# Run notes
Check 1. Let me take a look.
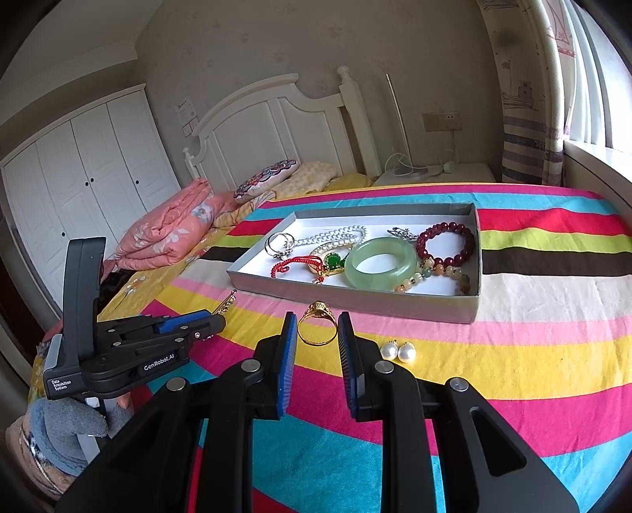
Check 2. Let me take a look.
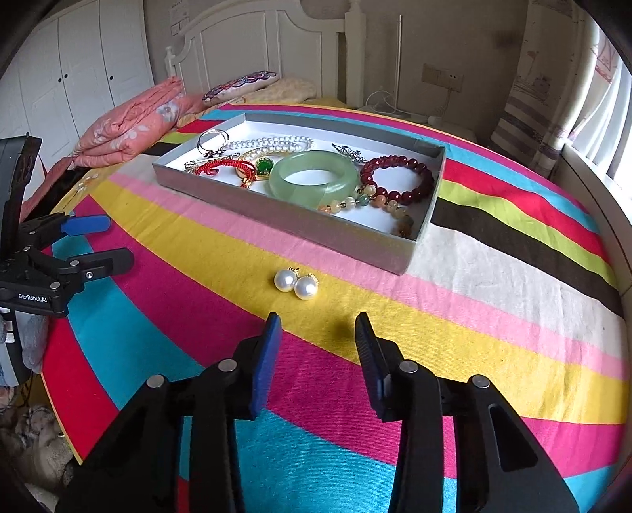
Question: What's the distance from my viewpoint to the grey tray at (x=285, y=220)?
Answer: Approximately 0.170 m.

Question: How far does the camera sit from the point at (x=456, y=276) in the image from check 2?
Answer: Looks like 0.149 m.

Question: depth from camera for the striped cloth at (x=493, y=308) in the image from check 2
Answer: Close to 0.130 m.

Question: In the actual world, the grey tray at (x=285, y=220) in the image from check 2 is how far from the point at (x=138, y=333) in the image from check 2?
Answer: It comes to 0.133 m.

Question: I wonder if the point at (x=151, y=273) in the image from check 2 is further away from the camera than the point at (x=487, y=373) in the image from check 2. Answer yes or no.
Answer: yes

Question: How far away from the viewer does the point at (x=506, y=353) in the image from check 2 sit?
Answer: Looks like 0.109 m.

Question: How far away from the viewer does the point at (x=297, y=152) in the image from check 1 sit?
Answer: Somewhere near 1.288 m.

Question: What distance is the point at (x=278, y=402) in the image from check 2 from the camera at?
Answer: Looks like 0.105 m.

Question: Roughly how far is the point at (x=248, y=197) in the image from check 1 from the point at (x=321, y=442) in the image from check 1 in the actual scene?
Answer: My estimate is 1.123 m.

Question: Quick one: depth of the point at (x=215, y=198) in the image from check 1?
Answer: Maybe 1.317 m.

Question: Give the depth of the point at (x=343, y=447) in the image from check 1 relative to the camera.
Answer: 0.121 m from the camera.

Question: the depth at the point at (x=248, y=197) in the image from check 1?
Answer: Roughly 1.122 m from the viewpoint.

